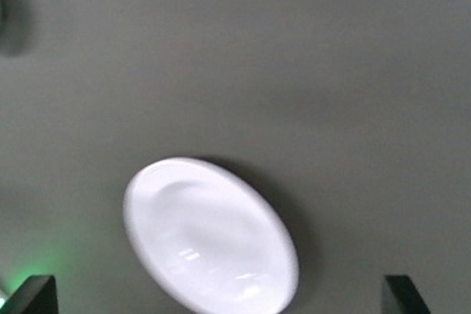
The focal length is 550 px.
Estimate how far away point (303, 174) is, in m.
0.56
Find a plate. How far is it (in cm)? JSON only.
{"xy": [217, 247], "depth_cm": 66.0}
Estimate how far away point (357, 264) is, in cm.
57.8
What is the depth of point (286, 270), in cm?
58.8
